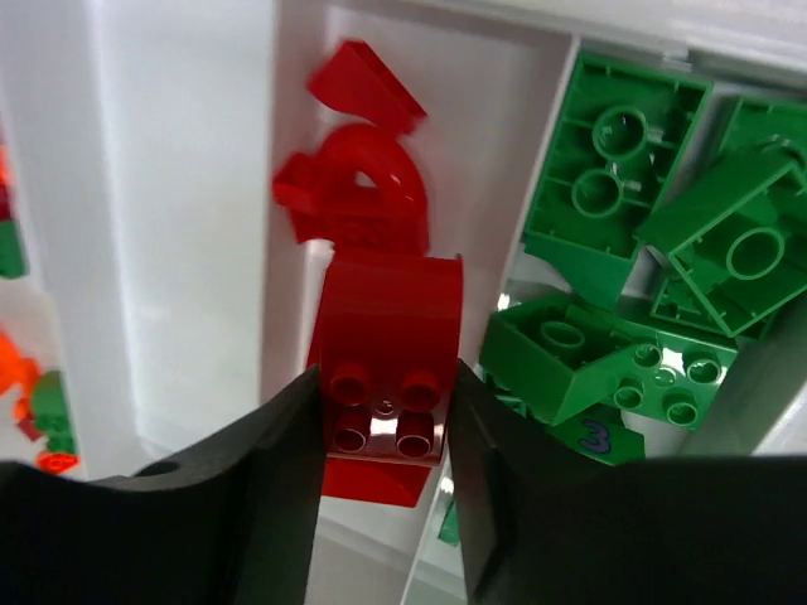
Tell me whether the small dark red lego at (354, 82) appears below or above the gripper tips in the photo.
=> Above.
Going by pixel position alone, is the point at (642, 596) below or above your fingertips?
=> Below.
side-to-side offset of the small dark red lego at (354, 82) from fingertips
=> Left 1.0 centimetres.
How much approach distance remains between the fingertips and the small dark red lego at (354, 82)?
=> About 6.6 centimetres.
